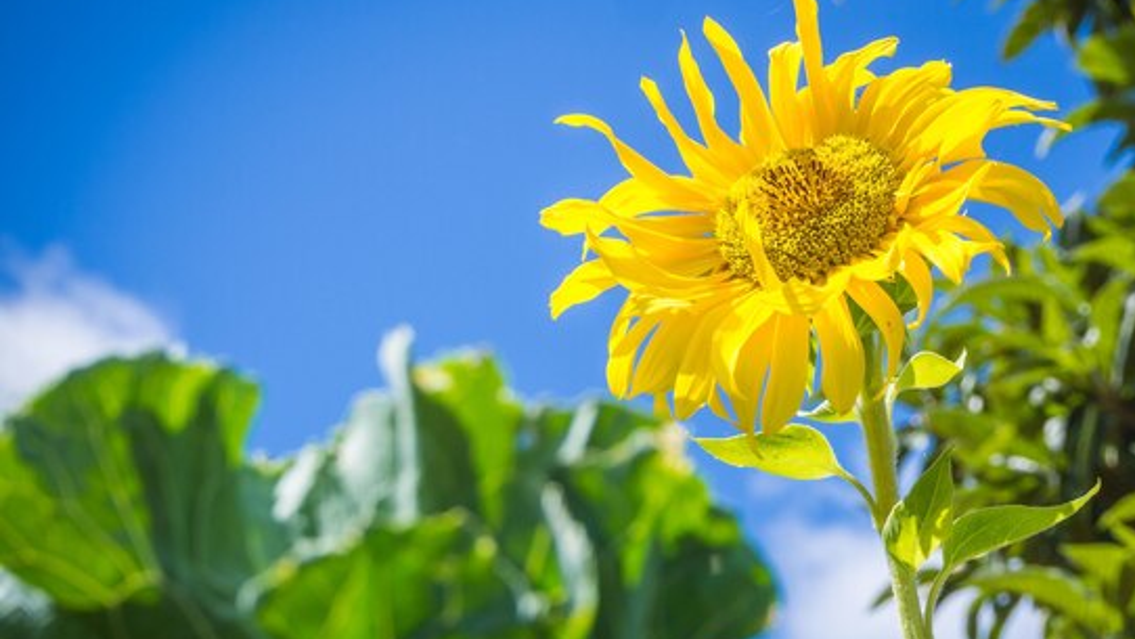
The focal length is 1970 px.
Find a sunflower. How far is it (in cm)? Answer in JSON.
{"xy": [790, 223], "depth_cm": 70.9}
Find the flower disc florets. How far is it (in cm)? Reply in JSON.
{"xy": [811, 208], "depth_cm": 71.6}
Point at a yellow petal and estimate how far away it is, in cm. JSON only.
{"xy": [811, 49], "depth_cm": 73.0}
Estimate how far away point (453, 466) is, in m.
0.441
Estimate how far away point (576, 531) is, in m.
0.422
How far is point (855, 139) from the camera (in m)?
0.750
